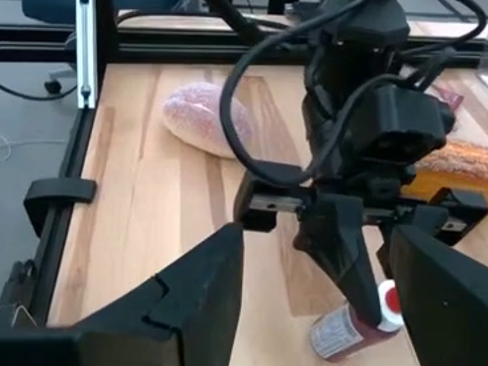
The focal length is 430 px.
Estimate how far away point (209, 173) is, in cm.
46.0
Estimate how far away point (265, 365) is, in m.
0.315
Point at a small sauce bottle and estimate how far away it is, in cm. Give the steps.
Position in the image: (345, 334)
Edges: (347, 304), (370, 345)
Apparent size = sqrt((370 - 347)^2 + (345 - 304)^2) = 47 px
Actual size: about 2.9 cm
Distance from the camera = focal length * actual size / apparent size = 430 * 2.9 / 47 = 26.5 cm
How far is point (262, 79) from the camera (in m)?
0.616
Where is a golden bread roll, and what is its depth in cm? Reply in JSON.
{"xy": [462, 167], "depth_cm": 43.0}
